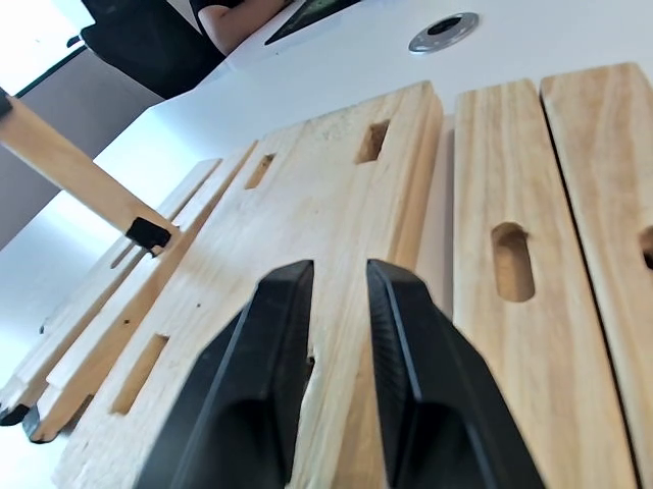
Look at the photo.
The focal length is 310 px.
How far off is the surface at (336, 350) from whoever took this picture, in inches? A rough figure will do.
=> approx. 4 inches
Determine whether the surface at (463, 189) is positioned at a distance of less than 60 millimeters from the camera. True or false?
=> false
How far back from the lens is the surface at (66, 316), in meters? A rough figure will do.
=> approx. 0.23 meters
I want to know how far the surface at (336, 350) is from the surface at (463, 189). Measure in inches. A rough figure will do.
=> approx. 3 inches
